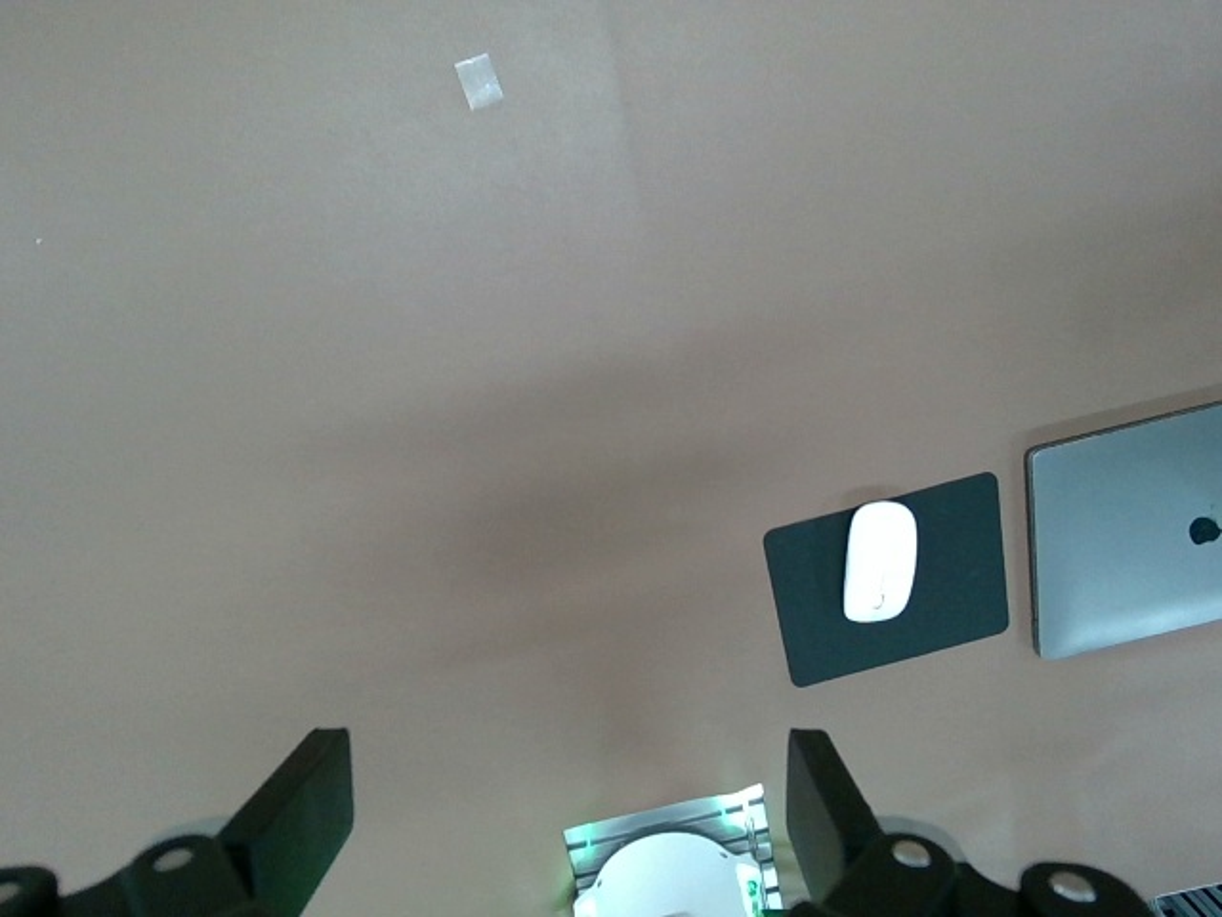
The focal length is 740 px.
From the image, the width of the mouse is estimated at six centimetres.
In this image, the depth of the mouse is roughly sixty-two centimetres.
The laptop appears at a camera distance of sixty-five centimetres.
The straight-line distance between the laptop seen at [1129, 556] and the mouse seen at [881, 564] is twenty-three centimetres.
